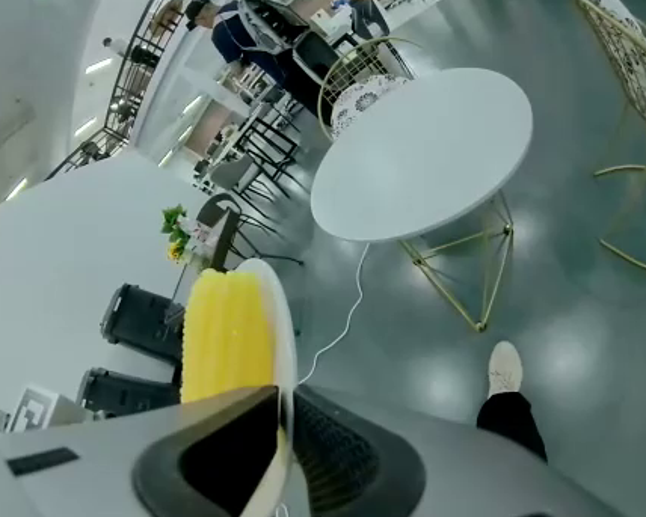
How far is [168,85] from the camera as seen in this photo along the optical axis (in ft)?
11.375

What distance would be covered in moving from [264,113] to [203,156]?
105.80 inches

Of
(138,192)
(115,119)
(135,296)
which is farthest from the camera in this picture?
(115,119)

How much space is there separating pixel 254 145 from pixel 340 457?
3380 millimetres

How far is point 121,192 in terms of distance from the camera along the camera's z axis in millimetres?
2325

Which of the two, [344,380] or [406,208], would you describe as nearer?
[406,208]

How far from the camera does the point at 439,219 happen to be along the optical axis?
0.301m

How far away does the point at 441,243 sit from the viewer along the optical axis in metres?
0.973

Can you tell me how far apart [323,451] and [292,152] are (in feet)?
10.930

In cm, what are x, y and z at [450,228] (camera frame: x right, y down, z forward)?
(56.8, -14.0, 97.4)

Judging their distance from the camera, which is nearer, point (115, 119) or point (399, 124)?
point (399, 124)

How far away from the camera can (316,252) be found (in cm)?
157.6

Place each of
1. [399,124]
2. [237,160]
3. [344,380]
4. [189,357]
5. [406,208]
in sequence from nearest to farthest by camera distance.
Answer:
[189,357] < [406,208] < [399,124] < [344,380] < [237,160]

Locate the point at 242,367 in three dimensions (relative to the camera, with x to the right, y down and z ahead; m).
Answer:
(-0.041, 0.057, 0.106)

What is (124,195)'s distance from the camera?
2335mm

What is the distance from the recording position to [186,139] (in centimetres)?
442.0

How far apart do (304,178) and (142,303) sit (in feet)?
6.579

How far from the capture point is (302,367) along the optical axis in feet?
3.758

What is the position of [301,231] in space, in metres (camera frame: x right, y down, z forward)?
(-0.178, -0.226, 1.875)

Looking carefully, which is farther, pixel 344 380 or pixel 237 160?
pixel 237 160

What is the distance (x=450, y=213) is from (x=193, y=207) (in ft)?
11.815

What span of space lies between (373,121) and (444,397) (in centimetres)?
88.3

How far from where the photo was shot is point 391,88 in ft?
2.826
